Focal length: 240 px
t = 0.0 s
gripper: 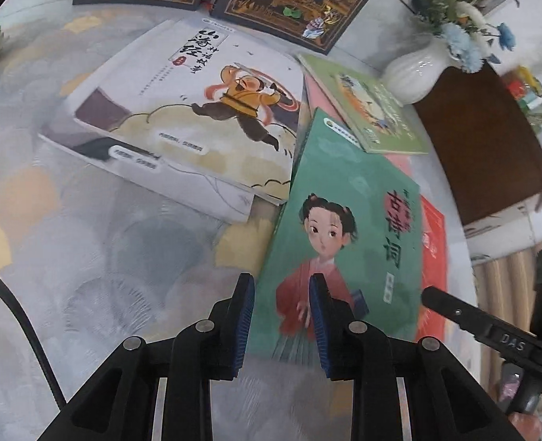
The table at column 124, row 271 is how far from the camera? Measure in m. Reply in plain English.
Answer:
Its depth is about 0.120 m.
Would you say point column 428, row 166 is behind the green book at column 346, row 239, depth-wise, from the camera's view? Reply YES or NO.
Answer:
YES
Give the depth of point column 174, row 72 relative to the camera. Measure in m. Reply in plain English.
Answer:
Maybe 0.182 m.
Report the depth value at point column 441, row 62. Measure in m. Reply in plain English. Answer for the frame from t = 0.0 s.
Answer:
About 0.274 m.
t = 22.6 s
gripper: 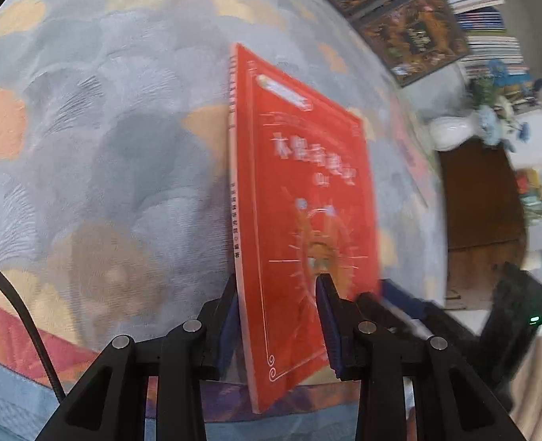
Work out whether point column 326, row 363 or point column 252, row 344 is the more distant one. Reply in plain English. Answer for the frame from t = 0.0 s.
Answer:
point column 252, row 344
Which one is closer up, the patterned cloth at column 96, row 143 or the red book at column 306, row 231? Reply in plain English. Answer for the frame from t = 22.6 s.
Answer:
That's the patterned cloth.
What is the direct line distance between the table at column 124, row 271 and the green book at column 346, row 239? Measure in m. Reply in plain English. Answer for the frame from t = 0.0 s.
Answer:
Estimated: 0.163 m.
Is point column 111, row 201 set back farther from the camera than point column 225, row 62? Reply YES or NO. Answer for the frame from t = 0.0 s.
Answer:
NO
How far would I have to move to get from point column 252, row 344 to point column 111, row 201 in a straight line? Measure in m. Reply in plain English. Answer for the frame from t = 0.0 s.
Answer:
Roughly 0.124 m.
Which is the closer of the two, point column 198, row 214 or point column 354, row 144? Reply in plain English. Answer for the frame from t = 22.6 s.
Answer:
That's point column 198, row 214.
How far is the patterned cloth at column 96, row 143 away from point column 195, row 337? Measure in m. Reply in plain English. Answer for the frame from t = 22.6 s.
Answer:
It's about 0.093 m.
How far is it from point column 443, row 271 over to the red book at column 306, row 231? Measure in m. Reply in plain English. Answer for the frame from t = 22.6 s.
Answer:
Approximately 0.460 m.
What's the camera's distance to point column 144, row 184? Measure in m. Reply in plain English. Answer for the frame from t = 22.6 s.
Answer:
Looks like 0.101 m.
